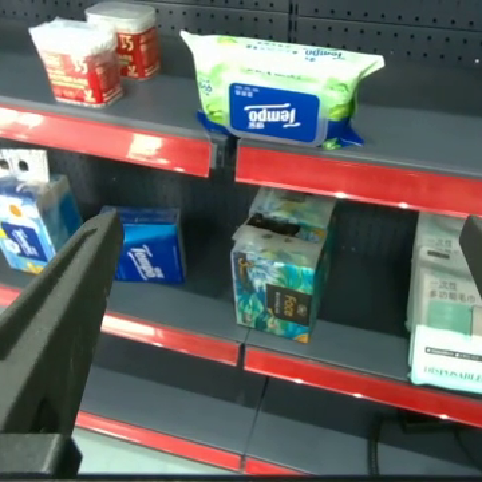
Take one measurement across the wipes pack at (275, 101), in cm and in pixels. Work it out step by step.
Real size ≈ 9.8 cm
Endpoints: (271, 141), (283, 43)
Size in pixels = √((283 − 271)² + (141 − 43)²) = 99 px
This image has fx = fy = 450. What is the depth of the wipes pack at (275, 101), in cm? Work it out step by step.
Depth = focal length × real size / size in pixels = 450 × 9.8 / 99 = 44.5 cm
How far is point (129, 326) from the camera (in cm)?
80.7
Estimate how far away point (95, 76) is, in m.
0.520
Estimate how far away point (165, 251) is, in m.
0.803
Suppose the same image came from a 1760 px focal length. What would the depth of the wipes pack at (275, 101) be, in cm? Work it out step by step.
Depth = focal length × real size / size in pixels = 1760 × 9.8 / 99 = 174.2 cm
